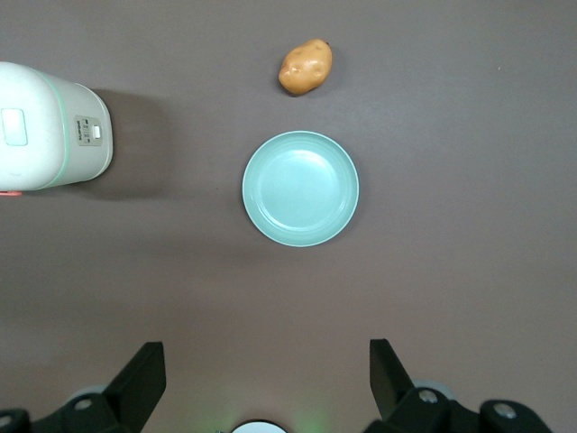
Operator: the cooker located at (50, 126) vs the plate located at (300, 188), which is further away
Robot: the plate
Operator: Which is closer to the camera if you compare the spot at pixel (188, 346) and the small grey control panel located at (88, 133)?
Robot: the small grey control panel located at (88, 133)
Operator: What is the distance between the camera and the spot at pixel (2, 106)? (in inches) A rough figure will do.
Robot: 17 inches
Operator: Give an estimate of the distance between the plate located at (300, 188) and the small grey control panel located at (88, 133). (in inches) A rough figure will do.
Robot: 13 inches
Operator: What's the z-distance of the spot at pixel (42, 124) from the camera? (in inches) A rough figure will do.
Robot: 17 inches
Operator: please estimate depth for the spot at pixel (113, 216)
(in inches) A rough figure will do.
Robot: 25 inches
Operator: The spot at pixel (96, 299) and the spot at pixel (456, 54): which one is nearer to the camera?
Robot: the spot at pixel (456, 54)
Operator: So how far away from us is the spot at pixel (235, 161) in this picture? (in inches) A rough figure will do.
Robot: 24 inches
